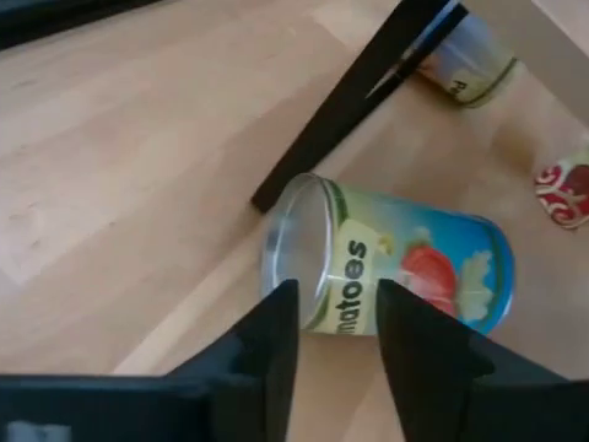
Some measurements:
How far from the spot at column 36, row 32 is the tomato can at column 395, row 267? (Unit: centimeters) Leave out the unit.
21.1
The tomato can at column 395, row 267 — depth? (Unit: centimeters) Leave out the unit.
14.3
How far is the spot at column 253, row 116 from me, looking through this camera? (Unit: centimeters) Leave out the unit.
24.9
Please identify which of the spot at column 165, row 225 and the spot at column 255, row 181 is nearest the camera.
spot at column 165, row 225
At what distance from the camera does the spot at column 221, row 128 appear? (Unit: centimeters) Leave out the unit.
23.3
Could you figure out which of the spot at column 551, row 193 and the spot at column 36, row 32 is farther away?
spot at column 551, row 193
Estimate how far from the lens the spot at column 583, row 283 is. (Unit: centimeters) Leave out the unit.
32.7
